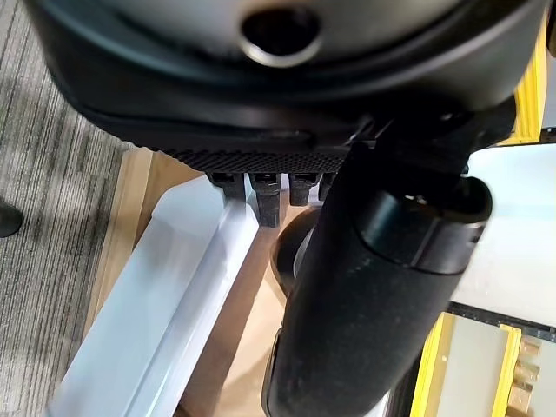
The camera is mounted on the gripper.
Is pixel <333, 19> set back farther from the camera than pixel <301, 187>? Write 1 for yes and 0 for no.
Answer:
0
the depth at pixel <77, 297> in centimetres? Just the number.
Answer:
49.1
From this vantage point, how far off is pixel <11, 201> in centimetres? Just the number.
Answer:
42.2
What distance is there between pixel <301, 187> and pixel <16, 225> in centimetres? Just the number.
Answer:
52.9
